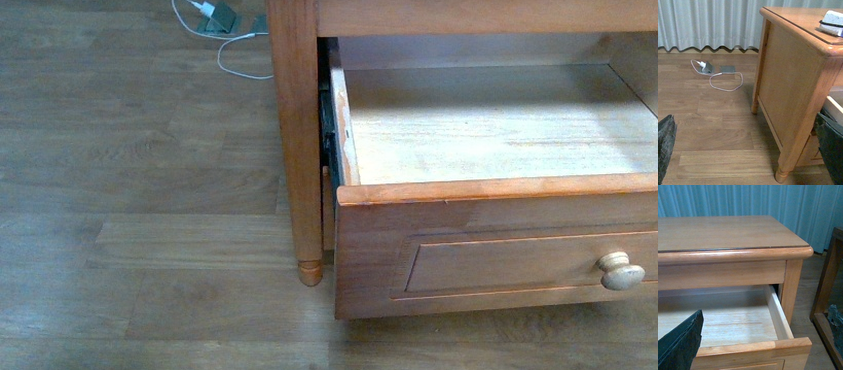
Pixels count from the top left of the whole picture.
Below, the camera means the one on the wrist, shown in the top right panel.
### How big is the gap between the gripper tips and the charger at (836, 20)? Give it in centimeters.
33.1

